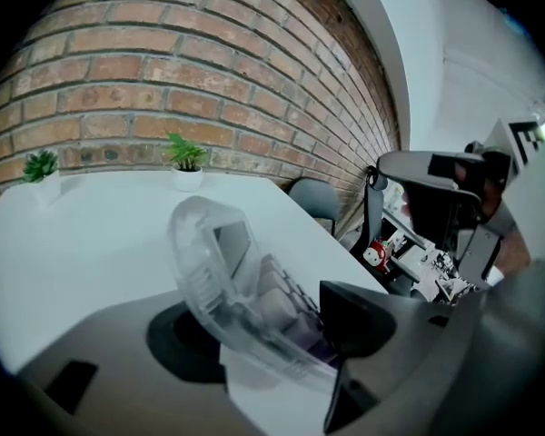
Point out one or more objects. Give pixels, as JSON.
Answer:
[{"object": "calculator", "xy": [228, 271]}]

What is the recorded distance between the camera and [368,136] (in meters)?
0.626

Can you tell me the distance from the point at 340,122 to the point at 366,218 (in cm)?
64.4

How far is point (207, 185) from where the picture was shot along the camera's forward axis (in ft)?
0.906

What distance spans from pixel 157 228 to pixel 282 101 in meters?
0.401

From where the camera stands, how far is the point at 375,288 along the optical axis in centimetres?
20.1

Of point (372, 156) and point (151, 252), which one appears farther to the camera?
point (372, 156)

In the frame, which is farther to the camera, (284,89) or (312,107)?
(312,107)

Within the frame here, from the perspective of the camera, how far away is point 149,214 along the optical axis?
0.159m

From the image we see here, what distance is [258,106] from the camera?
0.284 meters

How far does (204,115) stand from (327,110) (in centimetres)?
40.3

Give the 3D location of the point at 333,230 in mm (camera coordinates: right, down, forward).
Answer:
(359, 72, 759)

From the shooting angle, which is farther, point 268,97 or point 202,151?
point 268,97

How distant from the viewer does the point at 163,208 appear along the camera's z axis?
0.179 m

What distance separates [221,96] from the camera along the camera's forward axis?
0.747ft

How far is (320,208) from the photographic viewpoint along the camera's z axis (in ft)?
2.069

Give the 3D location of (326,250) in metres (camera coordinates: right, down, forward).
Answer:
(0.104, 0.062, 0.249)

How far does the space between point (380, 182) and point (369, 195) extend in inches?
7.99
